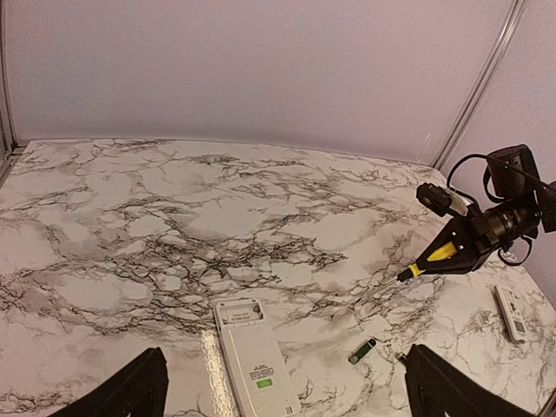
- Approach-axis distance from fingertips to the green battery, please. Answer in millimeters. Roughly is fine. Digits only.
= 169
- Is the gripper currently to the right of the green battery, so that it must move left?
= no
